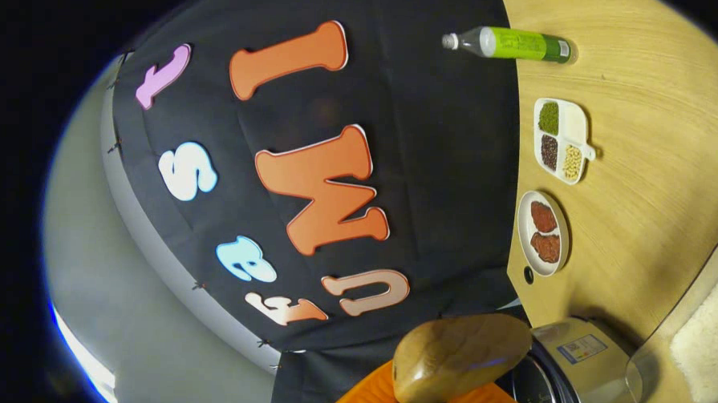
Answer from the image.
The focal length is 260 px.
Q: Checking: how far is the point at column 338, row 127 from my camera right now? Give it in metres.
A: 0.627 meters, roughly.
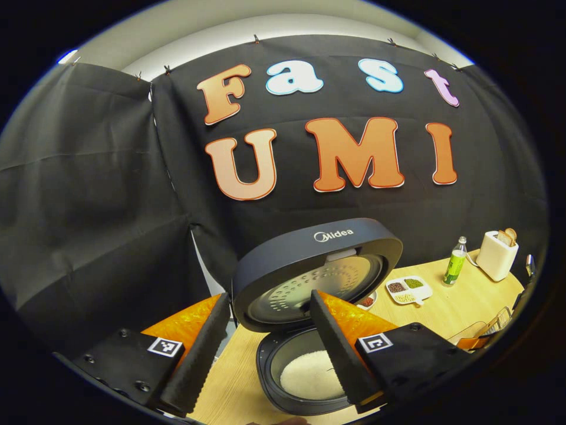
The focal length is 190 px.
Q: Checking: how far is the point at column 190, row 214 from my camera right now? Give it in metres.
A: 0.904 meters, roughly.
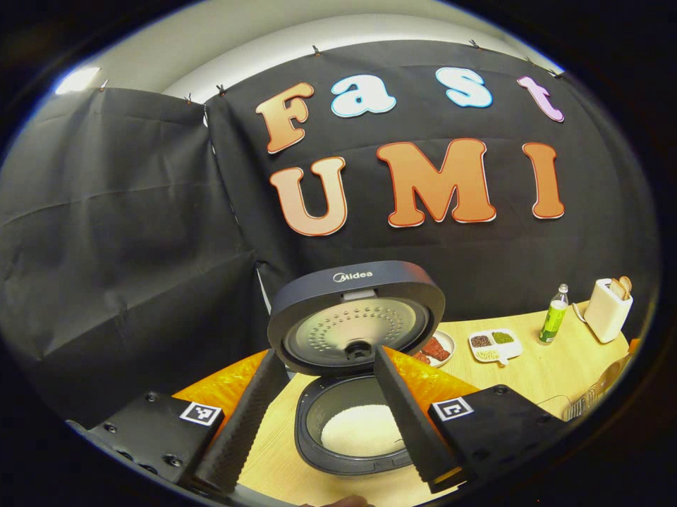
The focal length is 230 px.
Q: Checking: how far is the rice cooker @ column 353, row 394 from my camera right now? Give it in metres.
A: 0.347 meters, roughly.
